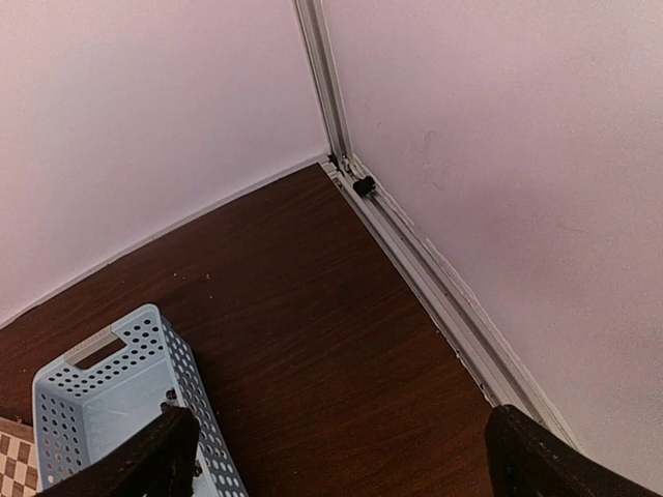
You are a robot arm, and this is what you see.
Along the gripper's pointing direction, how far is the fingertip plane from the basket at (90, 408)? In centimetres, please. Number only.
16.7

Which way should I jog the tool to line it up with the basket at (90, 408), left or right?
left

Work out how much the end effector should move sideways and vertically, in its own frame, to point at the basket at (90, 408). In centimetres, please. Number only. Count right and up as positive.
[-31.9, -24.3]

